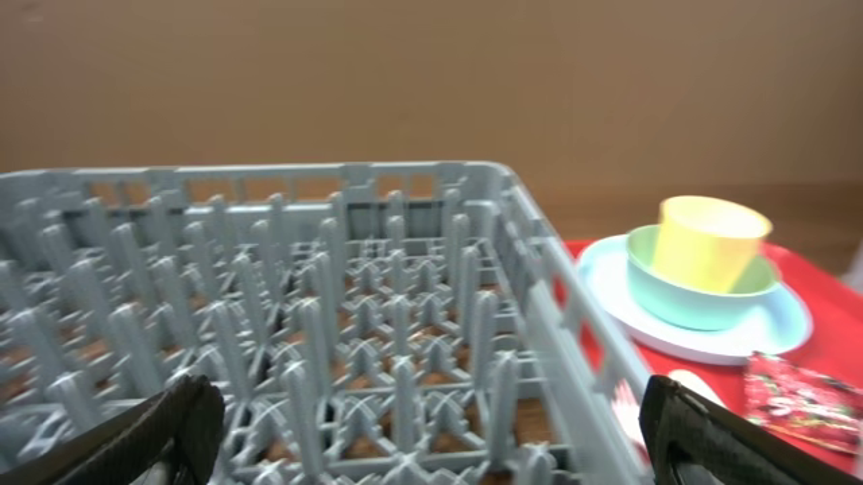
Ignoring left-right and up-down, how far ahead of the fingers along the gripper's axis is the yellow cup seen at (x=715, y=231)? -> 239 millimetres
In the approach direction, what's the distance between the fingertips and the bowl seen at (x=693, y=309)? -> 217 millimetres
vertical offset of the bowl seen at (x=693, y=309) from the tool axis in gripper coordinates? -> Down: 127 millimetres
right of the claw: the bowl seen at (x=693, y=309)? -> Yes
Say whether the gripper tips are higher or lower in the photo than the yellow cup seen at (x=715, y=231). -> Lower
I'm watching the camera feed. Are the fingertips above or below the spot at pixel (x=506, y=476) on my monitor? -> Above
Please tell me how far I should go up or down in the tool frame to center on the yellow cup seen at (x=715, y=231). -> Down: 69 millimetres
